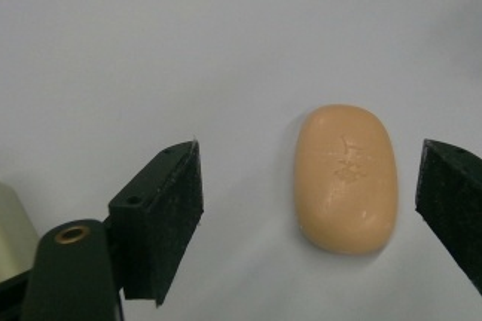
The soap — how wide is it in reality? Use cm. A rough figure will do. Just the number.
6
